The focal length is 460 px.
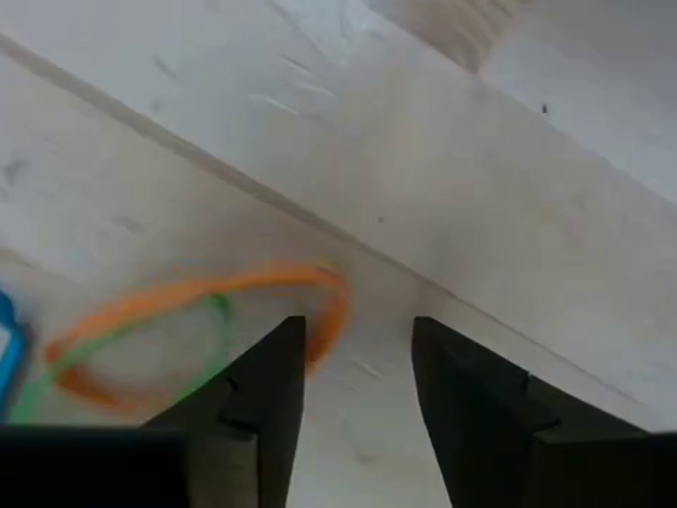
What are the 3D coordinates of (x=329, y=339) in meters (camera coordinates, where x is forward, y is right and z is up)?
(0.113, -0.002, -0.021)

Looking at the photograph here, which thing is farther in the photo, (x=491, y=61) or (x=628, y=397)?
(x=628, y=397)

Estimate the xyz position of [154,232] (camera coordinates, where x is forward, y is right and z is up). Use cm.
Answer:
(10.5, -4.3, 0.5)

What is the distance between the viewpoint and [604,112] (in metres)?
0.10

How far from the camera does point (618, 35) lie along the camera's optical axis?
101 millimetres

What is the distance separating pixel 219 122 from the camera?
0.10m

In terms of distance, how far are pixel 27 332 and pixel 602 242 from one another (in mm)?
142

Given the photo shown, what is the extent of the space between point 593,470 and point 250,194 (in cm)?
8.2

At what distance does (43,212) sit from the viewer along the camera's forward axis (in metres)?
0.10

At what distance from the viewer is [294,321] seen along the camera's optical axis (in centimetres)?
10.0

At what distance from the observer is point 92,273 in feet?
0.35

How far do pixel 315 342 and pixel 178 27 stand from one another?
7.8 centimetres

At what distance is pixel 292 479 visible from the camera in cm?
12.2

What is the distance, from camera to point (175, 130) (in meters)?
0.10

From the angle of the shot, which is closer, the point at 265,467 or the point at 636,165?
the point at 265,467

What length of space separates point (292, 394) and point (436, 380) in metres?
0.03
